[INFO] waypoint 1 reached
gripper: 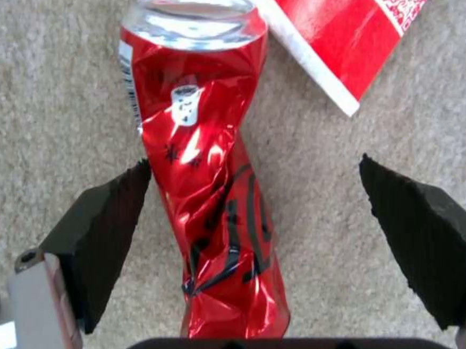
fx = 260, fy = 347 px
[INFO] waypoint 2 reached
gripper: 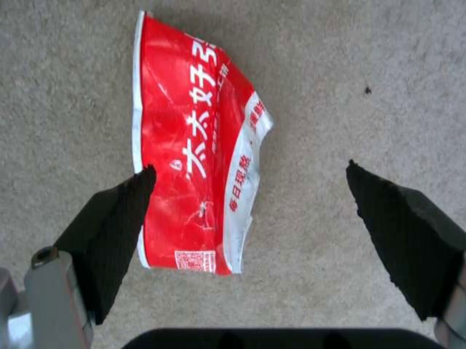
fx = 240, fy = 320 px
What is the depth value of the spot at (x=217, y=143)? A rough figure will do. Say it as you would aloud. seventeen centimetres
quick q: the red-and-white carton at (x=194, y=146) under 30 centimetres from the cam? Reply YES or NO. YES
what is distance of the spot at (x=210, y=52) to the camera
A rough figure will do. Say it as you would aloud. sixteen centimetres
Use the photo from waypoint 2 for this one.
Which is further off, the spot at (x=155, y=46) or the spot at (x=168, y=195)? the spot at (x=168, y=195)
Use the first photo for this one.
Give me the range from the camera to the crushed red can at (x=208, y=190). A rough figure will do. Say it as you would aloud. ten centimetres
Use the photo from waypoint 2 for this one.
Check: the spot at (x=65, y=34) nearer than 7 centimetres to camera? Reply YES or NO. NO
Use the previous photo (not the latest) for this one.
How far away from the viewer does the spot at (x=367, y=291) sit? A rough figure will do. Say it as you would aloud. sixteen centimetres
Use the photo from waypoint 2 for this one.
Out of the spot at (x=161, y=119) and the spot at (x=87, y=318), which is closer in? the spot at (x=87, y=318)
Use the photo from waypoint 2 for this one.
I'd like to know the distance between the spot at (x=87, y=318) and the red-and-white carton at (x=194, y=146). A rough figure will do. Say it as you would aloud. thirteen centimetres
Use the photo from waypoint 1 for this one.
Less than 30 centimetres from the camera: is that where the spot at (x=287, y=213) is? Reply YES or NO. YES
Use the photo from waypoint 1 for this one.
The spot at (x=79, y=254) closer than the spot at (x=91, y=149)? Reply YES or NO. YES
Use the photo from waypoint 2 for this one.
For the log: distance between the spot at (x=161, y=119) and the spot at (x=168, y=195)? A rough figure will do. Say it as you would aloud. five centimetres
